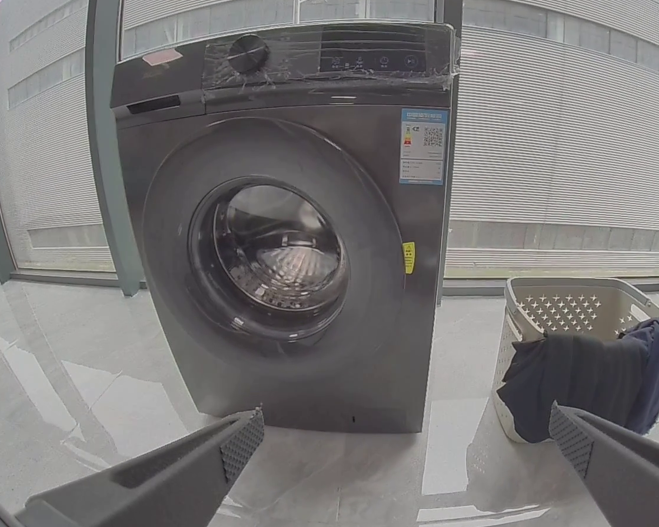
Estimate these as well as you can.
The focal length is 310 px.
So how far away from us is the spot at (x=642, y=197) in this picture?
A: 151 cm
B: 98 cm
B: 98 cm
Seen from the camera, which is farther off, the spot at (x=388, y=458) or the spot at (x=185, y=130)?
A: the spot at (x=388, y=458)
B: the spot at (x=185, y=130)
A: the spot at (x=388, y=458)
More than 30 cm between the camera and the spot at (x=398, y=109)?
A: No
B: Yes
B: Yes
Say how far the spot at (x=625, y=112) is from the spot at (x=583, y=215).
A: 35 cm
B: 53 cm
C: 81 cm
B: 53 cm
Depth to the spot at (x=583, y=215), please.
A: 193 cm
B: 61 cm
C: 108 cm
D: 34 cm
C: 108 cm
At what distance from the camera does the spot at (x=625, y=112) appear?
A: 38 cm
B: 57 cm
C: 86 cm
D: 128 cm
C: 86 cm
